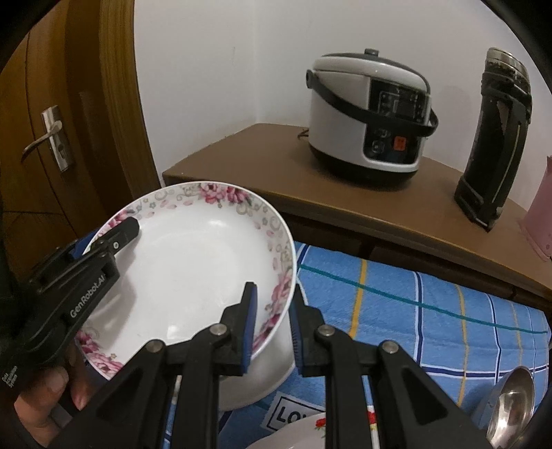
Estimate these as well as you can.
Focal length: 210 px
The spot at (387, 293) is how far from the camera?
(A) 0.211 m
(B) 0.320 m
(C) 0.487 m
Answer: A
How far does the camera sit from the spot at (358, 137)?
(A) 0.471 m
(B) 0.247 m
(C) 0.897 m
Answer: B
quick check: the spot at (238, 215) or the spot at (158, 70) closer to cam?
(A) the spot at (158, 70)
(B) the spot at (238, 215)
Answer: B
distance camera the spot at (229, 202)
(A) 0.318 m
(B) 0.097 m
(C) 0.175 m
Answer: C
